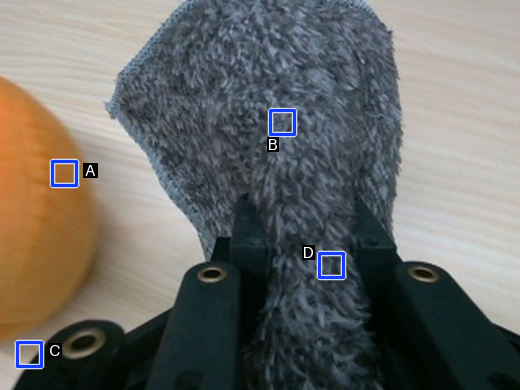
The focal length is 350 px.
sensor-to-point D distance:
7.5 centimetres.
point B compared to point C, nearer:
Point B.
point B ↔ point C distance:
19.2 centimetres.
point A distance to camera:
16.9 centimetres.
